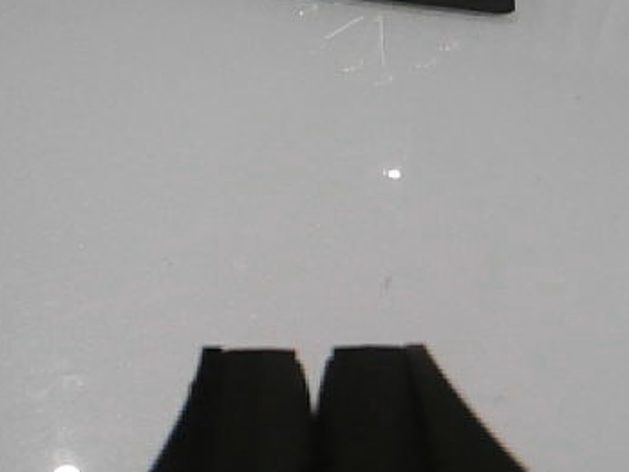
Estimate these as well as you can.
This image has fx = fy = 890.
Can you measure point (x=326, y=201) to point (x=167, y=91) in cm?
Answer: 11.5 cm
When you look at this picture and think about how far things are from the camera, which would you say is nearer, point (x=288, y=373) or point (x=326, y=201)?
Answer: Point (x=288, y=373)
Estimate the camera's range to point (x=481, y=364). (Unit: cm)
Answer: 31.9 cm
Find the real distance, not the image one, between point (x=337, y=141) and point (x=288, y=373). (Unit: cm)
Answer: 31.6 cm
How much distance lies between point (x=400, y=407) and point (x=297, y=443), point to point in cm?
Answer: 1.3 cm
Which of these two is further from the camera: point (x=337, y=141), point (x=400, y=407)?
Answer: Point (x=337, y=141)
